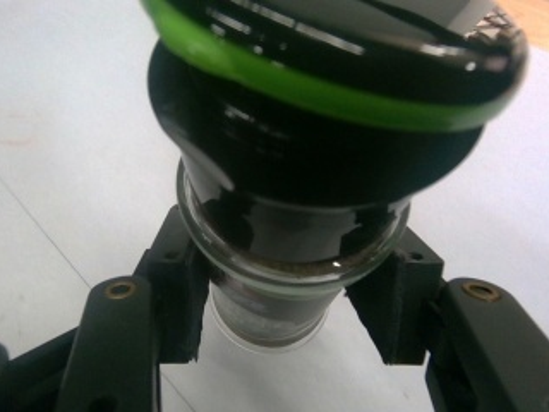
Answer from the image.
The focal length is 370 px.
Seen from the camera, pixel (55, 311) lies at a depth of 0.16m.
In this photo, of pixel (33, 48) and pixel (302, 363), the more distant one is pixel (33, 48).
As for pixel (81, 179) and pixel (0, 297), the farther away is pixel (81, 179).
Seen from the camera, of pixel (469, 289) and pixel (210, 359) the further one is pixel (210, 359).
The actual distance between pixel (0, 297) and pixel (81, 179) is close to 0.07m.
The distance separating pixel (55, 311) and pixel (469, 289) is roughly 0.16m.
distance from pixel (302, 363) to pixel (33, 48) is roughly 0.28m
